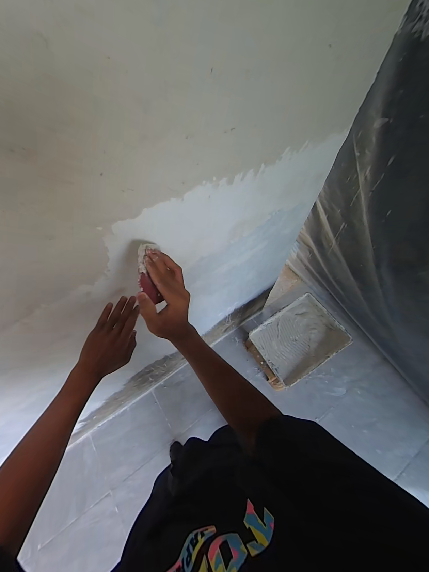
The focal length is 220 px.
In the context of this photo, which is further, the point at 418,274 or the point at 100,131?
the point at 418,274

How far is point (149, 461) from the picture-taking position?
45.68 inches

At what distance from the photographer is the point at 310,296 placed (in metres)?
1.007

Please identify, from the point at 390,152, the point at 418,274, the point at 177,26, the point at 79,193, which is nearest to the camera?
the point at 177,26

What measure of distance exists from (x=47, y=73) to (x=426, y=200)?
842 mm

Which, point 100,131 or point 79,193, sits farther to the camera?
point 79,193

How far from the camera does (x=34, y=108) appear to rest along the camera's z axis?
191mm

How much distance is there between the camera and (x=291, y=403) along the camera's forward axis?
1.253 meters

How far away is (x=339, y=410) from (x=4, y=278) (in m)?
1.549

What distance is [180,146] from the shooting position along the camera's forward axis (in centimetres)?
29.3

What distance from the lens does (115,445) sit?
1193 millimetres

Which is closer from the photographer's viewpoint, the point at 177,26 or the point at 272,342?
the point at 177,26

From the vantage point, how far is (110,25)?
0.181 metres

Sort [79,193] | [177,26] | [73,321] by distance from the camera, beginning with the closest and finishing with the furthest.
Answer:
[177,26]
[79,193]
[73,321]

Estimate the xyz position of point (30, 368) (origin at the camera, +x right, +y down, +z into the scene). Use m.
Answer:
(-0.399, 0.179, 0.467)

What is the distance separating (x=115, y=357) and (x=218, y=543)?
0.320 metres

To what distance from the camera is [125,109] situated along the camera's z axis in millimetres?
229

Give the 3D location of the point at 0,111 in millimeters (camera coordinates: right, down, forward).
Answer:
(-180, -147, 181)

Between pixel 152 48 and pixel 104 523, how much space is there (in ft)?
5.444

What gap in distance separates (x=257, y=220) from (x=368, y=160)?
0.395m

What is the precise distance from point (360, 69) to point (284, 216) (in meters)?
0.303

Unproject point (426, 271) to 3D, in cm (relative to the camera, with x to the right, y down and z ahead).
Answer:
(68.3, -4.6, 69.4)

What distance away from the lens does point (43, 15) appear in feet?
0.523
